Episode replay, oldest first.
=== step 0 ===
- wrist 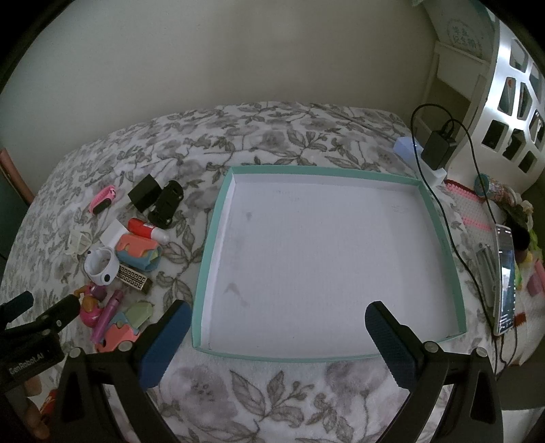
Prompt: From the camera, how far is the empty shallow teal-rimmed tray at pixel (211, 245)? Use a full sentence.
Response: The empty shallow teal-rimmed tray at pixel (211, 245) has a depth from the camera of 22.3 cm.

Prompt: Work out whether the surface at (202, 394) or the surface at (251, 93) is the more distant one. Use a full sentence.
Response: When the surface at (202, 394) and the surface at (251, 93) are compared by camera distance, the farther is the surface at (251, 93).

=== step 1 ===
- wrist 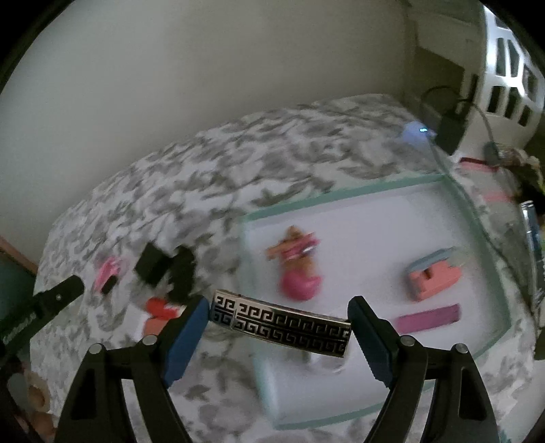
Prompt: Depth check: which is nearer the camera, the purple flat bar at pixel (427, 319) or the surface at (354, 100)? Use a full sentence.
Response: Between the purple flat bar at pixel (427, 319) and the surface at (354, 100), the one that comes first in depth is the purple flat bar at pixel (427, 319).

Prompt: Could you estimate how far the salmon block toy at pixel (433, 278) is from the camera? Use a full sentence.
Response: The camera sees the salmon block toy at pixel (433, 278) at a depth of 17.2 cm.

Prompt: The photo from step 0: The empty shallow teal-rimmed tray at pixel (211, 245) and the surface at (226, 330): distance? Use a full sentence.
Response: The vector from the empty shallow teal-rimmed tray at pixel (211, 245) to the surface at (226, 330) has a length of 9.2 cm.

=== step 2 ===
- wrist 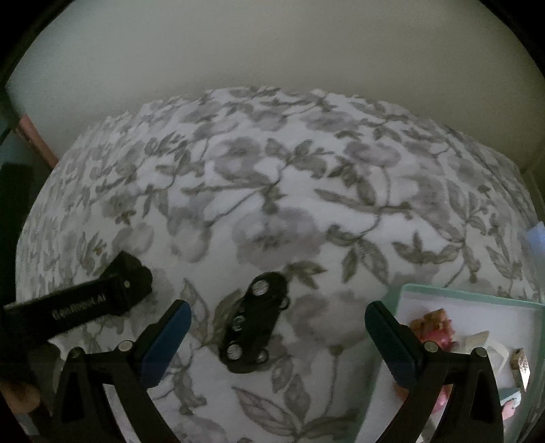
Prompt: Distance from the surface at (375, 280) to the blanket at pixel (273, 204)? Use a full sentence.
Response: Going straight from the blanket at pixel (273, 204) to the surface at (375, 280) covers 10.6 cm.

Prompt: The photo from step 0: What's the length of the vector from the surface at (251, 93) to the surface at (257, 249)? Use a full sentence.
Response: The Euclidean distance from the surface at (251, 93) to the surface at (257, 249) measures 46.9 cm.

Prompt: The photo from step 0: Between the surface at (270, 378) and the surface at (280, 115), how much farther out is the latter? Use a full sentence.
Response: Measured from the camera, the surface at (280, 115) sits behind the surface at (270, 378) by 24.4 cm.

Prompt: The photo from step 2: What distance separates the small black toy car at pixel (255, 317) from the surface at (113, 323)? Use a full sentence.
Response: The segment joining the small black toy car at pixel (255, 317) and the surface at (113, 323) has a length of 16.1 cm.

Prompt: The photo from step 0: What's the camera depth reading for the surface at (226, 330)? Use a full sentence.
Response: As far as I can tell, the surface at (226, 330) is 19.7 cm from the camera.

